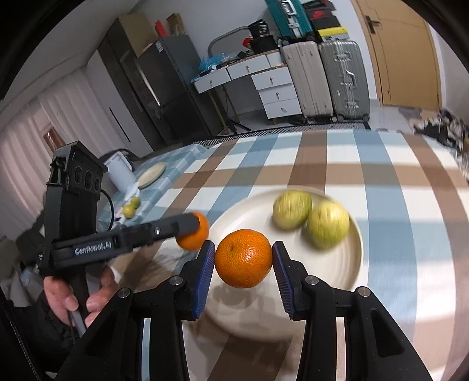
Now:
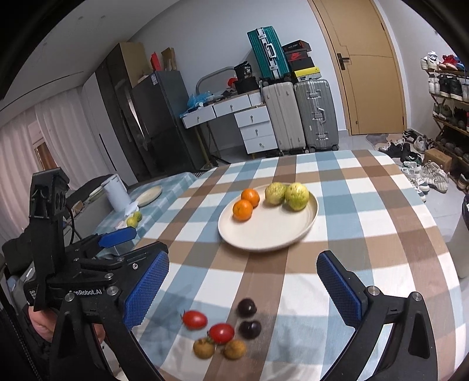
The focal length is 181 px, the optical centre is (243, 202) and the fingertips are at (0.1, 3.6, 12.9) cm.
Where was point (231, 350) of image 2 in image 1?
out of view
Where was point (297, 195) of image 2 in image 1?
[330, 230]
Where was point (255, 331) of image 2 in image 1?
out of view
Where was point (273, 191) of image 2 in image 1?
[286, 210]
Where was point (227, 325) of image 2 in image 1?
out of view
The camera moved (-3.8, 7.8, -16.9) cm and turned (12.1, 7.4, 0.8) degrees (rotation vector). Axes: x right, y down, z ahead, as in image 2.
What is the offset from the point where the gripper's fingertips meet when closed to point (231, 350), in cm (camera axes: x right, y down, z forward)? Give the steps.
In image 1: out of view, so can't triangulate
Depth by eye ≈ 15.7 cm
Right of the camera ≈ -1.3 cm
Down from the camera ≈ 17.1 cm
From the fingertips = (right, down, depth) - fingertips = (-1.3, 17.1, 15.7) - (0.1, 3.6, 12.9) = (-1.4, 13.5, 2.8) cm
Between the fingers? no
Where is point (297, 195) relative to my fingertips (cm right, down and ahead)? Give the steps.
In image 1: (330, 230)
Lens distortion: small
Without the rotation = (330, 230) rotated by (-12.1, -7.4, -0.8) degrees = (307, 267)
Disparity in y = 267 - 195 = 72 px
Pixels from centre = 267 - 202 = 65 px
Depth = (focal length × move down - pixels from centre × move ahead) / disparity = (181 × 7.8 - 65 × (-16.9)) / 72 = (1411.8 - (-1098.5)) / 72 = 2510.3 / 72 = 34.9 cm
Right of the camera ≈ 10.9 cm
Down from the camera ≈ -1.5 cm
From the fingertips = (right, down, depth) - fingertips = (10.9, -1.5, 34.9) - (0.1, 3.6, 12.9) = (10.8, -5.1, 22.0) cm
Between the fingers? no
